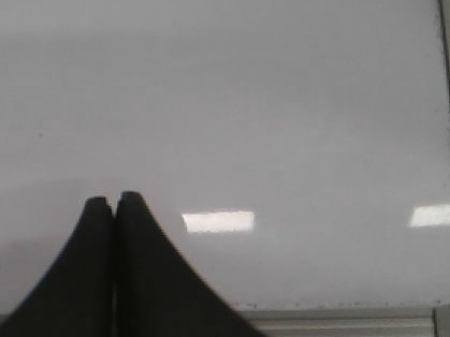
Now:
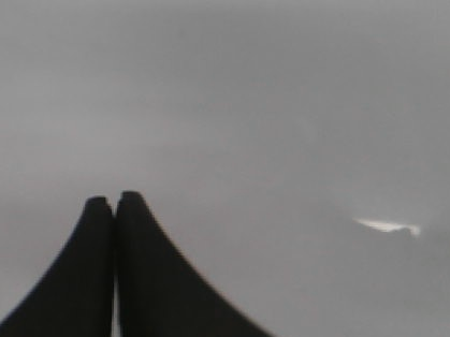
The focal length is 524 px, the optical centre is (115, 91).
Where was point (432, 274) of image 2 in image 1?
[186, 99]
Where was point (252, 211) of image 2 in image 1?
out of view
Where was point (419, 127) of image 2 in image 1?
out of view
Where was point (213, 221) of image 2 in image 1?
out of view
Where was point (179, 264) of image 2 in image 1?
on the gripper
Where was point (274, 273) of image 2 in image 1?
[26, 129]
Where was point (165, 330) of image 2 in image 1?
on the gripper
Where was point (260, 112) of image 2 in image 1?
out of view
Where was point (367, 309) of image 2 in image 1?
[127, 149]
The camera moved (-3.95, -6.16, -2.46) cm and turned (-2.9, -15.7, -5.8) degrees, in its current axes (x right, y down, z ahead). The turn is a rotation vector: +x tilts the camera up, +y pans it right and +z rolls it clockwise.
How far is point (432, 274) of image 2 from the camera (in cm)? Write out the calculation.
In image 1: (186, 99)
Lens distortion: small
Corrected for the turn = (186, 99) rotated by (2.9, 15.7, 5.8) degrees = (342, 87)
Disparity in y = 87 − 274 = -187 px
Pixels from centre = 87 − 91 = -4 px
Depth = (focal length × move down − pixels from centre × move ahead) ÷ disparity = (524 × (-6.16) − (-4) × (-2.46)) ÷ (-187) = (-3227.84 − 9.84) ÷ (-187) = -3237.68 ÷ (-187) = 17.3 cm
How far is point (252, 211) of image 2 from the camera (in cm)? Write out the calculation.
In image 1: out of view, so can't triangulate
Depth ≈ 19.0 cm
